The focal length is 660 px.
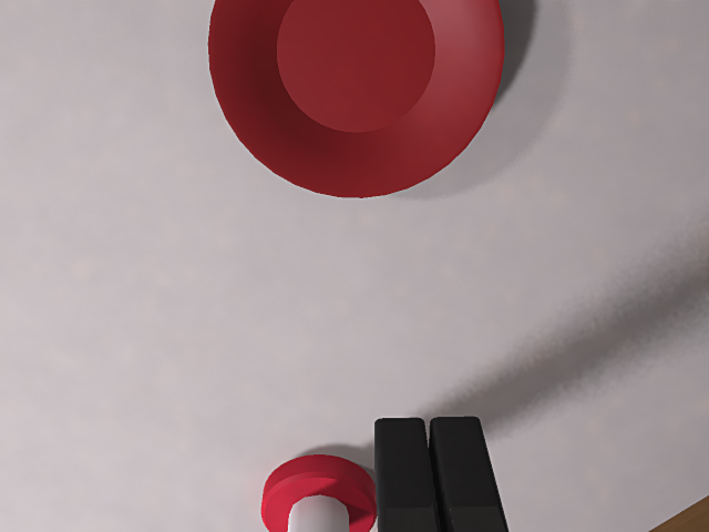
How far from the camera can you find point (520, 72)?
36.0cm

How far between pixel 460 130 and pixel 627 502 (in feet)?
1.174

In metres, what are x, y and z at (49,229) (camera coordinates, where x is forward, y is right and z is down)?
(0.403, -0.187, -0.022)

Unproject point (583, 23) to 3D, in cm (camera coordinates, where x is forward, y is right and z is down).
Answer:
(34.8, 12.1, -12.8)

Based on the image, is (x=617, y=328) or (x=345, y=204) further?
(x=617, y=328)

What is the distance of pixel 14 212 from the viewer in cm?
39.7

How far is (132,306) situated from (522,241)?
25.5 centimetres

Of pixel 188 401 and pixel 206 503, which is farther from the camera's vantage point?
pixel 206 503

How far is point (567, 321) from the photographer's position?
0.443m

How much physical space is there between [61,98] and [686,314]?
1.354 ft

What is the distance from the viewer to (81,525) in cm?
53.5

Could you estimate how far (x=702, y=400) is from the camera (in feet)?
1.575

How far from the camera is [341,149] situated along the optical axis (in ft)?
1.218

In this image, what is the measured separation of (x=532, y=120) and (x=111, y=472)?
399 millimetres

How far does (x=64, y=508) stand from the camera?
1.721 feet

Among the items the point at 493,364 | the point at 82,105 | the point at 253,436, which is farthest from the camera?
the point at 253,436

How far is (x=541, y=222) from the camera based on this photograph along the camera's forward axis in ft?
1.332

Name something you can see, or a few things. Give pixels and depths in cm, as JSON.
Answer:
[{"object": "plate", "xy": [356, 87], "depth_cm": 35.9}]
